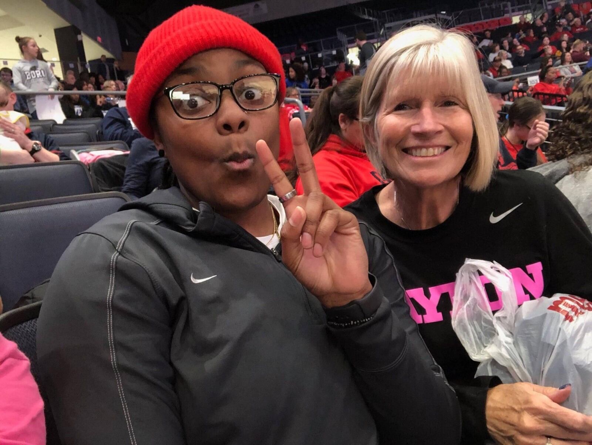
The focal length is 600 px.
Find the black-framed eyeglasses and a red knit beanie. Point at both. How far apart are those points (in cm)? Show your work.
Black-framed eyeglasses: at (212, 93), depth ≈ 73.2 cm
Red knit beanie: at (191, 43), depth ≈ 72.4 cm
Gap in the image plane ≈ 6.4 cm
Depth gap = 73.2 - 72.4 = 0.8 cm
Straight-line distance = √(gap in the image plane² + depth gap²) = √(6.4² + 0.8²) = 6.4 cm
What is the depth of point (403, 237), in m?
0.961
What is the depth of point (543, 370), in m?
0.799
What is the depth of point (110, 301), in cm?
61.7
